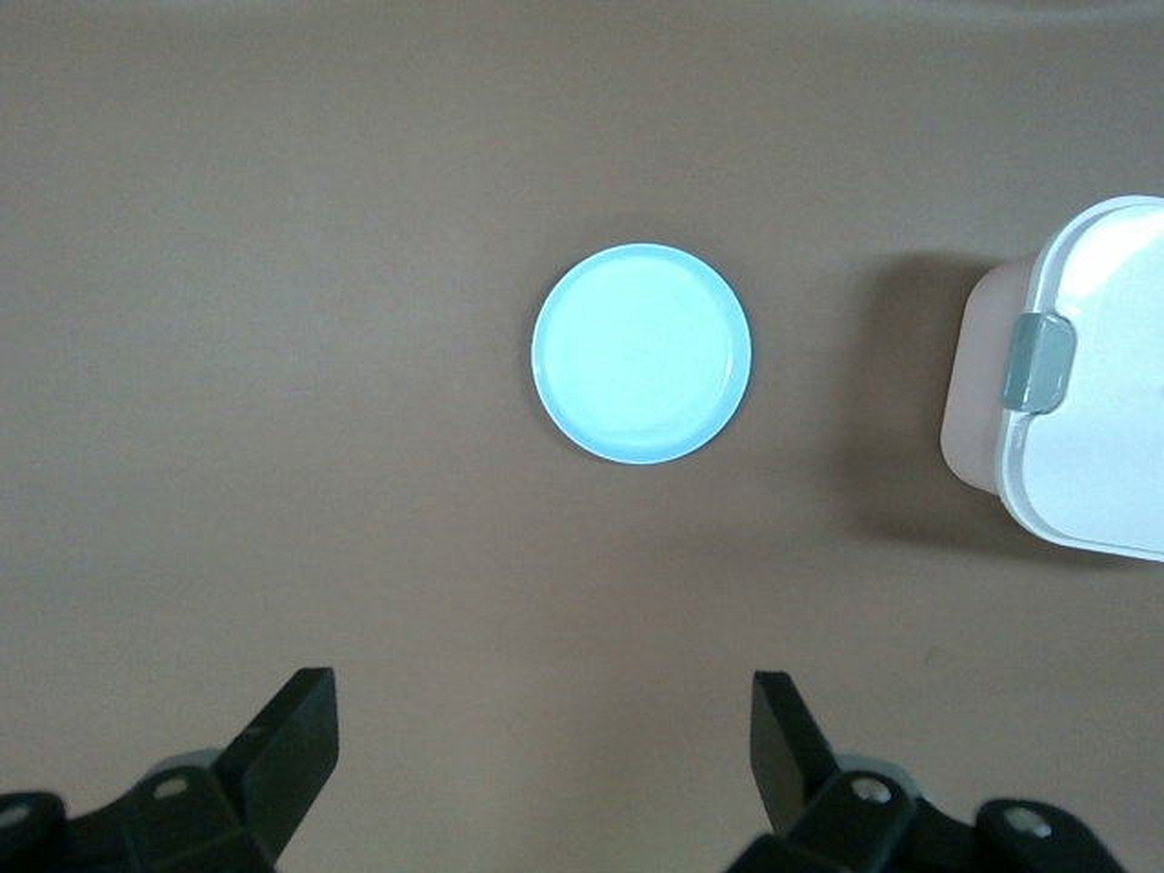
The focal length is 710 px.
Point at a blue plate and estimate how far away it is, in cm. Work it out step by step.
Location: (641, 355)
Endpoints: (531, 354), (752, 354)
Span in pixels = 752 - 531 = 221 px
Actual span ≈ 18.8 cm
Distance = focal length × actual span / span in pixels = 710 × 18.8 / 221 = 60.4 cm
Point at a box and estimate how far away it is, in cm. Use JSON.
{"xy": [1110, 364], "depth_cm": 46.6}
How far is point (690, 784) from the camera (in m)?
0.66
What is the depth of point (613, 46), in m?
0.59
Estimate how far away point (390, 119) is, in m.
0.59
